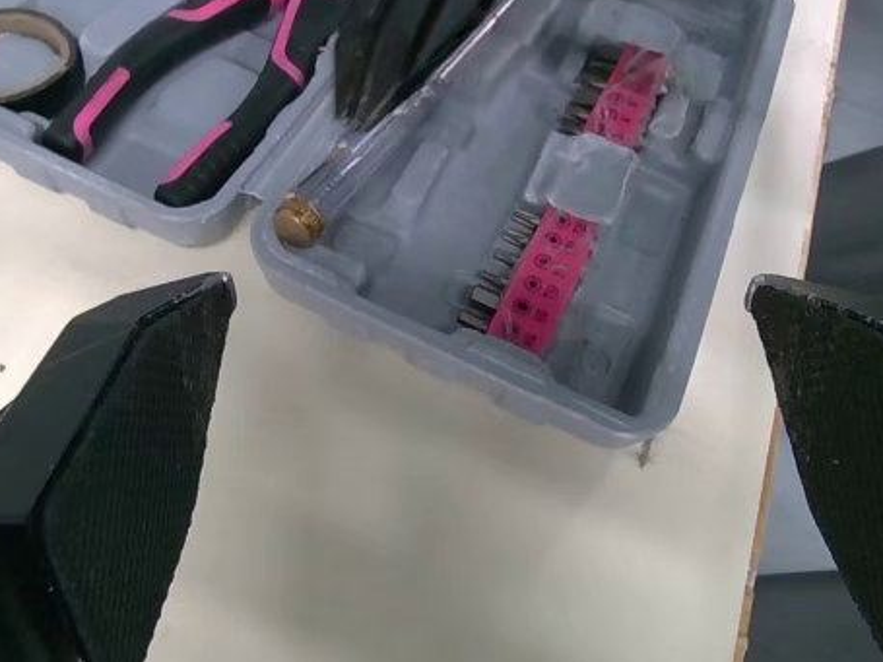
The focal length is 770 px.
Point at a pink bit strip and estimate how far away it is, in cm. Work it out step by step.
Position in the image: (554, 263)
Edge pixels: (516, 267), (573, 292)
Size in pixels = √((573 - 516)² + (292 - 267)²) = 62 px
Physical size ≈ 1.7 cm
Depth = focal length × physical size / size in pixels = 770 × 1.7 / 62 = 21.1 cm
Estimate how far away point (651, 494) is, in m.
0.195
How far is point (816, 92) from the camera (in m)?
0.284
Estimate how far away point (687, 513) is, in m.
0.194
